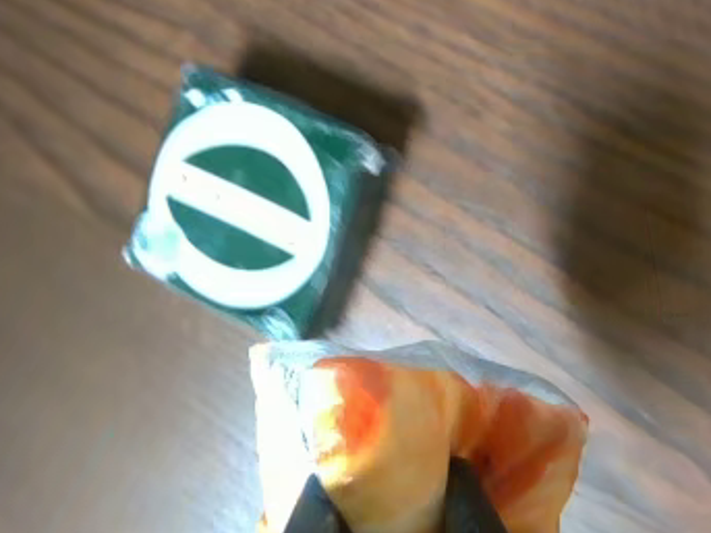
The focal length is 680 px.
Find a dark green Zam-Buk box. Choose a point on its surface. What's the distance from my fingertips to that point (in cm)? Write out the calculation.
Where the fingertips would meet: pixel (372, 523), depth ≈ 9.5 cm
Dark green Zam-Buk box: pixel (266, 166), depth ≈ 18.4 cm
Ahead = object depth - fingertip depth = 18.4 - 9.5 = 8.9 cm
Right of the fingertips ≈ -2.9 cm
Down from the fingertips ≈ -6.5 cm
Total distance = sqrt(ahead^2 + right^2 + down^2) = sqrt(8.9^2 + (-2.9)^2 + (-6.5)^2) = 11.4 cm
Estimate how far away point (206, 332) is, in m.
0.223
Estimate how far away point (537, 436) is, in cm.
10.0
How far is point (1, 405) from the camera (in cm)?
25.7
